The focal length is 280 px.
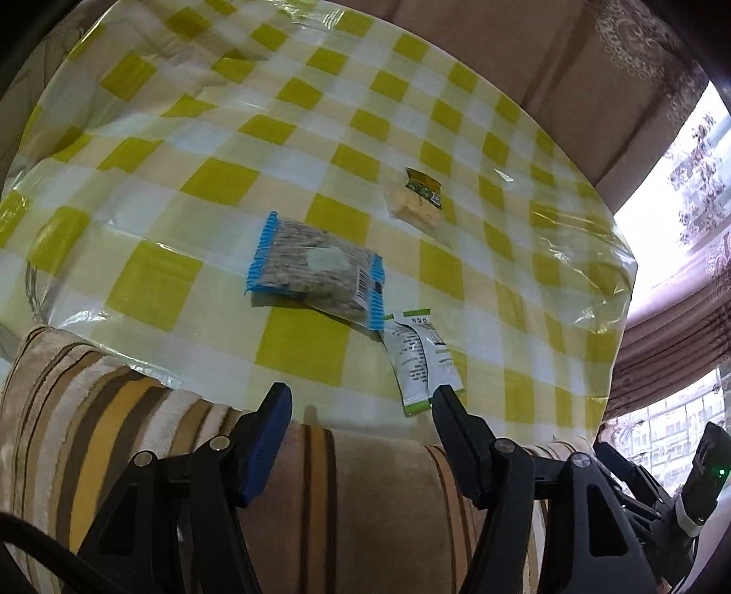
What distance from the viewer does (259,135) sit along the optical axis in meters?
0.249

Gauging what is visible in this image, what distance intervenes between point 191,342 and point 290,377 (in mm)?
66

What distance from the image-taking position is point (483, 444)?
7.6 cm

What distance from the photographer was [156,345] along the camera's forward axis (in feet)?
0.453

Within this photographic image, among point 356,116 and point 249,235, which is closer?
point 249,235

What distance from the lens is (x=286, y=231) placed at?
20.2cm

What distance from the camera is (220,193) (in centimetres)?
20.0

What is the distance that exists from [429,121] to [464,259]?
0.268 meters

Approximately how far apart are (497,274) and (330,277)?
23.8 centimetres

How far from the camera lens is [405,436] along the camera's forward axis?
0.600 feet

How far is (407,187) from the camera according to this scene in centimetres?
30.2

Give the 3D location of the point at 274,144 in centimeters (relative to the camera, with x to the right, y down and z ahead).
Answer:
(-9.3, -18.2, 25.3)

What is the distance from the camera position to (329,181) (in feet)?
0.858

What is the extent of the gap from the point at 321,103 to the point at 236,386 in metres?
0.383

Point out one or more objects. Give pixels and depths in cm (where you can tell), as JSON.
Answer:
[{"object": "blue-edged packet", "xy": [315, 270], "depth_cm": 18.6}, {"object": "green-and-white sachet", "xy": [421, 361], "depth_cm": 19.3}, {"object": "bright window", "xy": [676, 178]}, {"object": "yellow-checked table", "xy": [320, 137], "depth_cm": 29.0}, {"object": "striped cushion", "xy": [137, 434]}, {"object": "small yellow-green packet", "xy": [418, 201], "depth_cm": 28.3}]

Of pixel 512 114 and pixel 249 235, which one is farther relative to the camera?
pixel 512 114

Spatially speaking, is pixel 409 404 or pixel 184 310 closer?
pixel 184 310

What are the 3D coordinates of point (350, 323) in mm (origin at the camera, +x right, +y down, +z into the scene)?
(-8, 7, 202)
